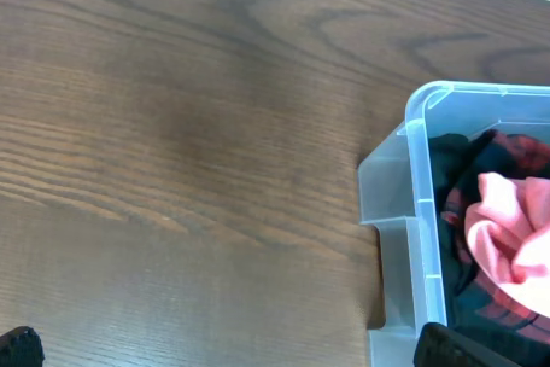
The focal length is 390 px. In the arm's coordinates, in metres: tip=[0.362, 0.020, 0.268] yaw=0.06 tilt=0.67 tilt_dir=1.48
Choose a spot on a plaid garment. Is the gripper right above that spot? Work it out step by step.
Plaid garment: pixel (513, 156)
Where the gripper would land: (184, 302)
Offset right in the image: about 0.264 m
Offset up in the image: about 0.120 m
Image right, in the arm's axes = (cos(yaw), sin(yaw)) = (cos(0.06), sin(0.06)) = (0.998, 0.060)
Image up, in the arm's axes = (-sin(yaw), cos(yaw)) = (-0.060, 0.998)
Move = offset right * image right + offset up * image up = 0.264 * (0.998, 0.060) + 0.120 * (-0.060, 0.998) = (0.256, 0.136) m
New position = tip + move = (0.362, 0.020) + (0.256, 0.136) = (0.618, 0.156) m
Length of the move = sqrt(0.256^2 + 0.136^2) = 0.290 m
Lined up (within 0.02 m)? 0.290 >= 0.02, so no
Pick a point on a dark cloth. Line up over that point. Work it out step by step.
Dark cloth: pixel (543, 341)
Where the gripper would land: (184, 302)
Offset right in the image: about 0.269 m
Offset up in the image: about -0.025 m
Image right, in the arm's axes = (cos(yaw), sin(yaw)) = (cos(0.06), sin(0.06)) = (0.998, 0.060)
Image up, in the arm's axes = (-sin(yaw), cos(yaw)) = (-0.060, 0.998)
Move = offset right * image right + offset up * image up = 0.269 * (0.998, 0.060) + (-0.025) * (-0.060, 0.998) = (0.270, -0.009) m
New position = tip + move = (0.362, 0.020) + (0.270, -0.009) = (0.632, 0.011) m
Length of the move = sqrt(0.270^2 + (-0.009)^2) = 0.270 m
Lined up before the move (within 0.02 m)? 0.270 >= 0.02, so no
